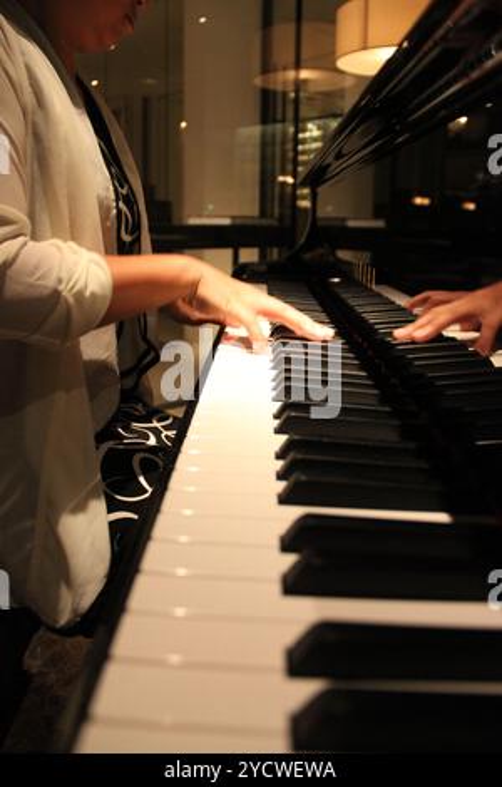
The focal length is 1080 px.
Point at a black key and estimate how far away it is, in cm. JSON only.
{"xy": [387, 578], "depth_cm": 29.5}
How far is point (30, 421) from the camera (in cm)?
41.7
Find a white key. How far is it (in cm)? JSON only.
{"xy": [199, 699], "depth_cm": 26.6}
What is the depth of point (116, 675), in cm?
27.1
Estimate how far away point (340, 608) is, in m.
0.288
